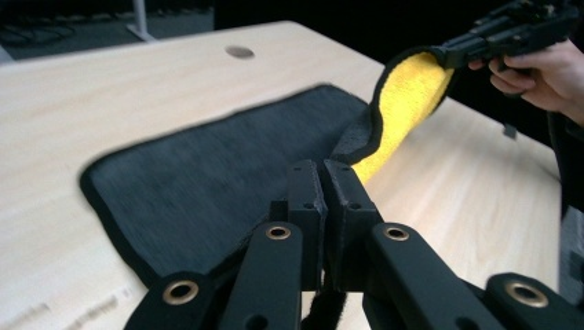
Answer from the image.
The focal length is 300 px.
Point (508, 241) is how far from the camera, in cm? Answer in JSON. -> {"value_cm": 31.7}
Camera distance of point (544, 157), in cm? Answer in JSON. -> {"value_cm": 47.3}
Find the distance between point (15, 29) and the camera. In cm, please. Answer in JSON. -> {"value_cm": 180.8}
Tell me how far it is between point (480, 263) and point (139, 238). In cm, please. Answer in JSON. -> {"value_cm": 30.6}
